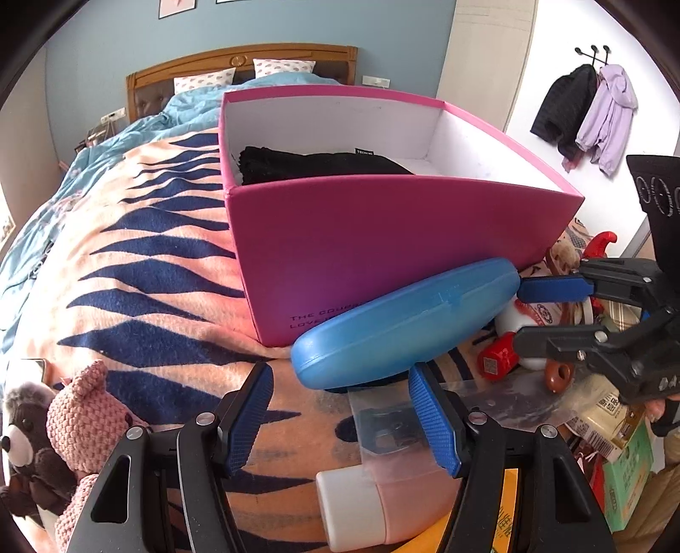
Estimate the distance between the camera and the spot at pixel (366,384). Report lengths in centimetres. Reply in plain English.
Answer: Roughly 14.5 cm.
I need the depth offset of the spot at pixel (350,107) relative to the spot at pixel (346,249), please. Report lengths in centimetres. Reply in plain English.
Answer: 15.0 cm behind.
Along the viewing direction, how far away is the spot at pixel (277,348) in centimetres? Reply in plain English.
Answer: Roughly 14.6 cm from the viewpoint.
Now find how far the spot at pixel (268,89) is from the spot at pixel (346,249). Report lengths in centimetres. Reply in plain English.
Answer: About 24.1 cm, straight-line.
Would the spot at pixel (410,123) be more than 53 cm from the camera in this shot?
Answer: No
